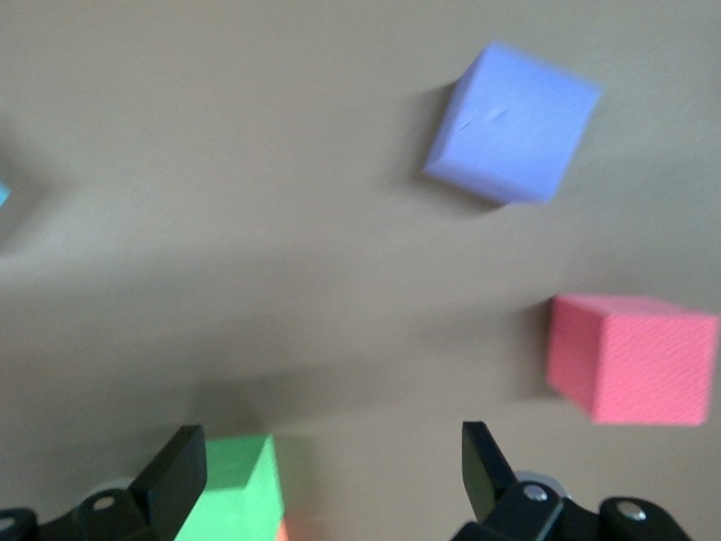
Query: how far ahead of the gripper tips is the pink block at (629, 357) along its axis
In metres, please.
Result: 0.068 m
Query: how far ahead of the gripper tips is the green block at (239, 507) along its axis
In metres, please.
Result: 0.064 m
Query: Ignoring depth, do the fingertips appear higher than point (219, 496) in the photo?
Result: yes
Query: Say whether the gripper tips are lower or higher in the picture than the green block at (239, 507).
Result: higher
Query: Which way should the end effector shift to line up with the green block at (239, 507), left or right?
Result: left
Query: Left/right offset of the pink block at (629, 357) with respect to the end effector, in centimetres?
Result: 15.5 cm right
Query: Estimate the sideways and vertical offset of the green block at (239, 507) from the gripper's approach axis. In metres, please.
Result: 0.056 m left and 0.076 m down
